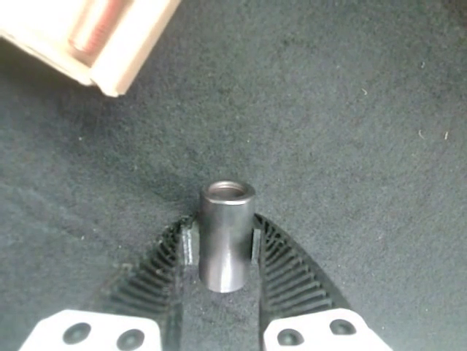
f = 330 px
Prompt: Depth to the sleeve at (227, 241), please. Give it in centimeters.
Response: 11.7 cm

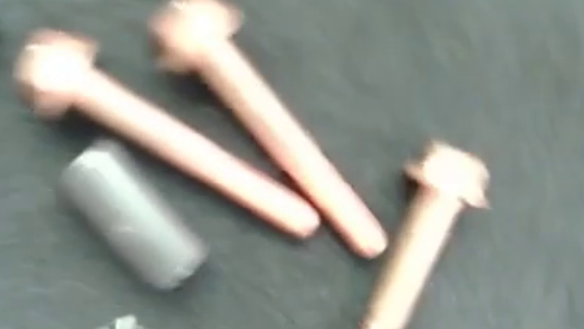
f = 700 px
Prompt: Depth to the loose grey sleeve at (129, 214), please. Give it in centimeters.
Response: 15.5 cm

